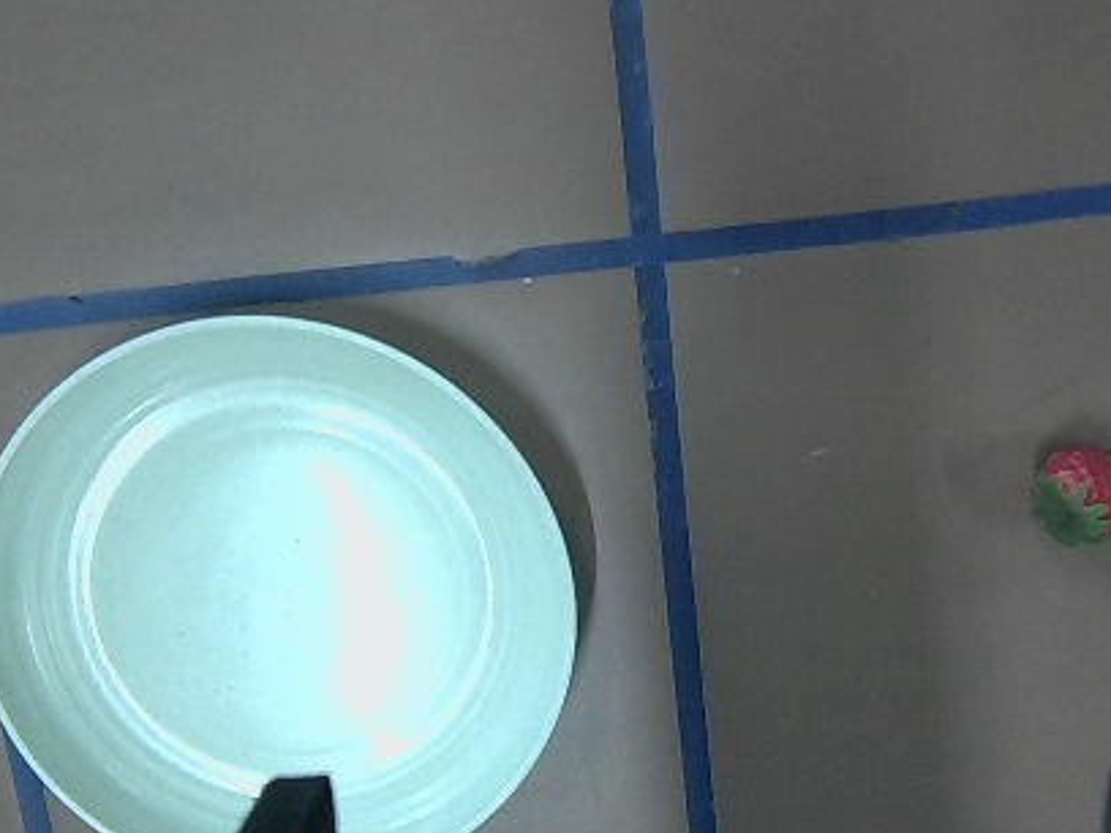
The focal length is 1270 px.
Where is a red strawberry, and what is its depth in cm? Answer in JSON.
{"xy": [1085, 488], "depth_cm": 40.6}
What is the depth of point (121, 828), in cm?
43.7
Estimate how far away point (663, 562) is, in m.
0.44
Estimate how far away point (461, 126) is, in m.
0.41
